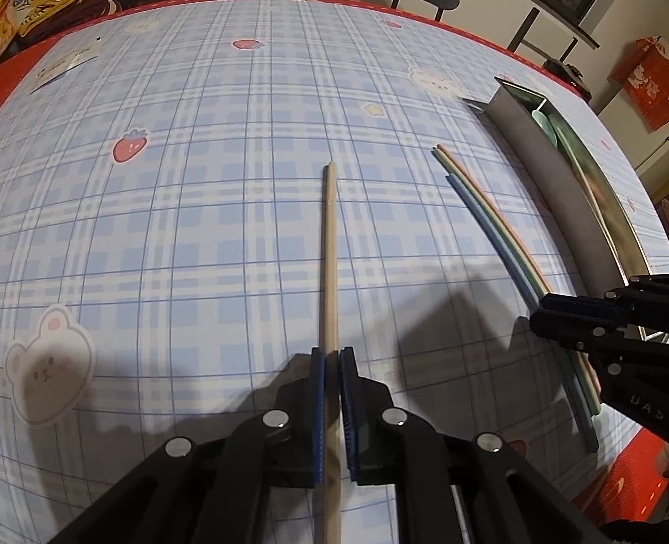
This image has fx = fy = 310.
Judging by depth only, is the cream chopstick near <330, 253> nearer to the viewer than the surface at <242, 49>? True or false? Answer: true
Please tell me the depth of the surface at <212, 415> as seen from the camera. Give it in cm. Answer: 10.9 centimeters
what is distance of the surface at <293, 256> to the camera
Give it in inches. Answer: 5.8 inches
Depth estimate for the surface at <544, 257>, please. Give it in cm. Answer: 18.8 centimeters
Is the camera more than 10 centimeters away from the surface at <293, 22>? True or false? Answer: true
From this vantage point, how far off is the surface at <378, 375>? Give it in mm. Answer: 131 millimeters
